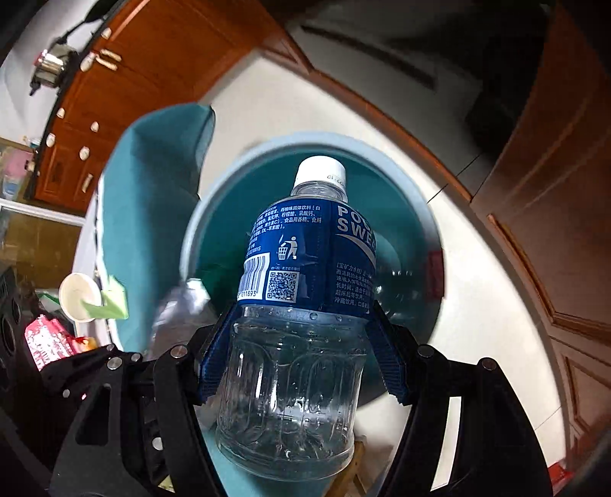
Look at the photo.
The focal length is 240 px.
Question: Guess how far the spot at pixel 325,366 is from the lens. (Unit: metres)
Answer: Maybe 0.089 metres.

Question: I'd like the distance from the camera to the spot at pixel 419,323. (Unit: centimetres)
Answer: The depth is 14.3 centimetres.

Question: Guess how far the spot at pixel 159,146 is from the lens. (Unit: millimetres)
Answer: Around 313 millimetres.

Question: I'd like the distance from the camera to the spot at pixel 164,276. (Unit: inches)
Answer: It's 7.6 inches away.

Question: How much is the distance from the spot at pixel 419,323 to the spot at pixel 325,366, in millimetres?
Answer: I get 90 millimetres.

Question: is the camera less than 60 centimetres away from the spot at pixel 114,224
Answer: yep

